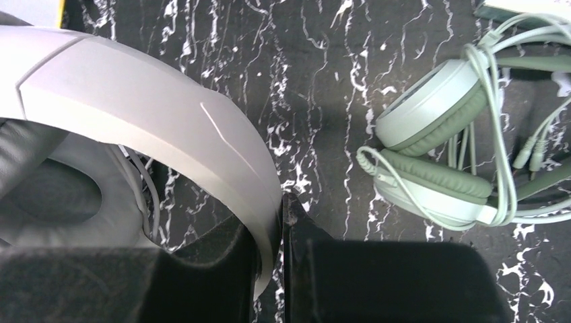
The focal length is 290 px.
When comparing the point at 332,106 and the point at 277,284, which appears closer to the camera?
the point at 332,106

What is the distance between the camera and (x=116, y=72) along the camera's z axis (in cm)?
8.0

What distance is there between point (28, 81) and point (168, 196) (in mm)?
432

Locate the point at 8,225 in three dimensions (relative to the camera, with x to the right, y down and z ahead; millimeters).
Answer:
(-139, 30, 145)

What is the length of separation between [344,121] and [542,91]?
7.62 inches

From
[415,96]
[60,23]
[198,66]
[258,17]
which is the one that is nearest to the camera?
[415,96]

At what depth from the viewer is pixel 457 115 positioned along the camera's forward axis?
226 mm

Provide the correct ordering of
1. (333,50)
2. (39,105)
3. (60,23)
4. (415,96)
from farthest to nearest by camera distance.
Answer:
(60,23)
(333,50)
(415,96)
(39,105)

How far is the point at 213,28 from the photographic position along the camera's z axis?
396 millimetres

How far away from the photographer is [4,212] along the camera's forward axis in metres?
0.144

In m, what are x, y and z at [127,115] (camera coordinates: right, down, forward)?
(-0.041, -0.013, 0.076)

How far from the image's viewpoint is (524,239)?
12.03 inches

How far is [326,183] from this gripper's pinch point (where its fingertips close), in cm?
23.3

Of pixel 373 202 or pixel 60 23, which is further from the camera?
pixel 60 23

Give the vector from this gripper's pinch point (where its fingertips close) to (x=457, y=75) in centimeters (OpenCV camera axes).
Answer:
(14.4, -8.8, 8.0)

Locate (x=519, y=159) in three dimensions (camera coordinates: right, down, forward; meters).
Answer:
(0.231, -0.005, 0.285)

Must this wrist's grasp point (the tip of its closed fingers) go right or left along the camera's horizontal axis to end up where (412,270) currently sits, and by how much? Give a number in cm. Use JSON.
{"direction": "right", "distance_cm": 2.2}

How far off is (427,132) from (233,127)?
0.189m

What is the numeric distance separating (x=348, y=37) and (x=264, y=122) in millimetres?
147

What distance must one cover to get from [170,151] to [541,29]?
307 millimetres

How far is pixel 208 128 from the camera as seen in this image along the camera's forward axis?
91mm

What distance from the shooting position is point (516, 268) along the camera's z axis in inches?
12.31

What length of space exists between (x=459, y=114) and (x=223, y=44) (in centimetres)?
30.5

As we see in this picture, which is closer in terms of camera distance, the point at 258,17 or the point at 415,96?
the point at 415,96

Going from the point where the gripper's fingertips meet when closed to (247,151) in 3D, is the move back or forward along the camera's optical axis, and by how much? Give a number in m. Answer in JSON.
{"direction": "back", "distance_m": 0.047}

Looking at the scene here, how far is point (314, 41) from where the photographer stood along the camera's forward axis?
35.1 cm

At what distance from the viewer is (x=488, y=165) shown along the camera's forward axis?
0.307 m
